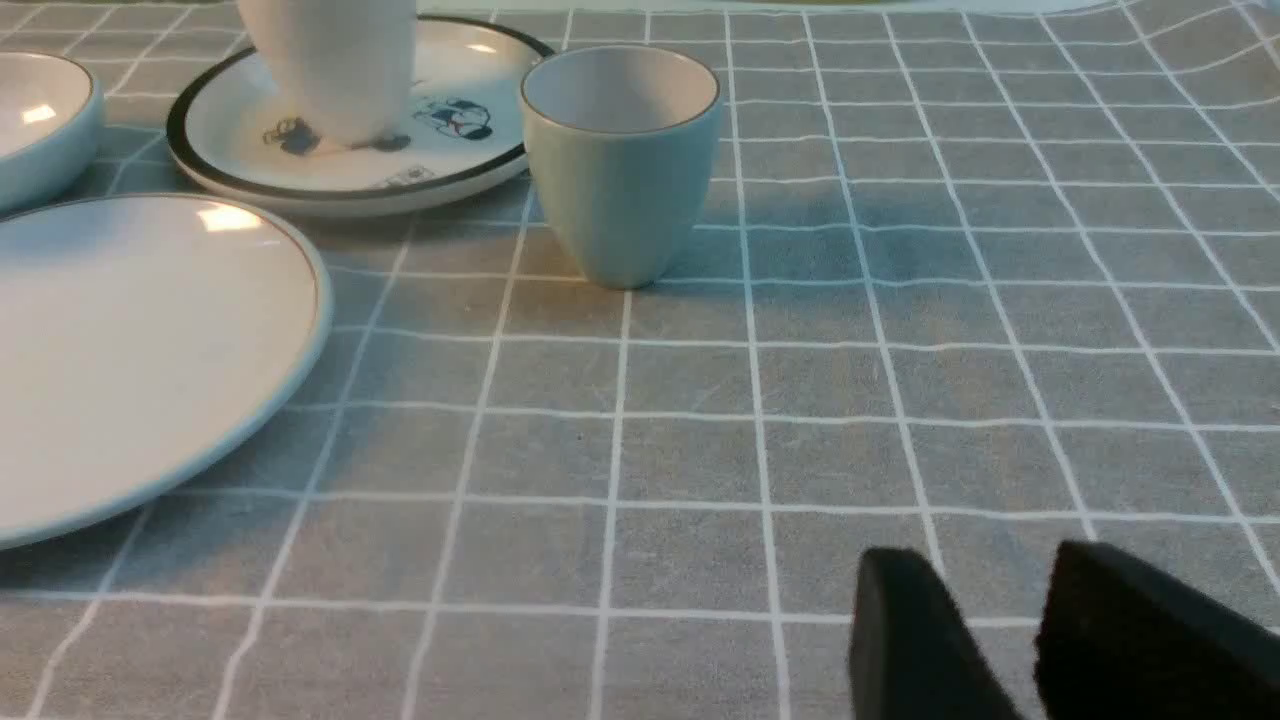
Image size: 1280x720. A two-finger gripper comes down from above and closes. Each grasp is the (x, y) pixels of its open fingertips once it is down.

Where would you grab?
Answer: [[503, 161], [739, 156]]

